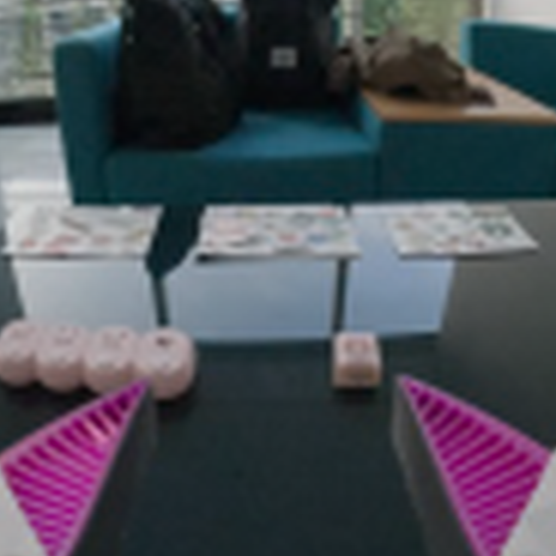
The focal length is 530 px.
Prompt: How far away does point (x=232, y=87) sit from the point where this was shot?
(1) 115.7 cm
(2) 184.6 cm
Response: 1

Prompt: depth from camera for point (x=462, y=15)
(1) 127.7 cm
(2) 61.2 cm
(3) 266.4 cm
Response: 3

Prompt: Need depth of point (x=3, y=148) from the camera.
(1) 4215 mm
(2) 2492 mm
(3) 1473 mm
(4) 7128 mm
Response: 2

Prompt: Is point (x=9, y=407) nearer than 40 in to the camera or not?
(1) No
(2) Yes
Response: 2

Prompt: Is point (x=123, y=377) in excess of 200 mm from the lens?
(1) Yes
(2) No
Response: 1

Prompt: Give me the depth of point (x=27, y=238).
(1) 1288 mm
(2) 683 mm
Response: 2

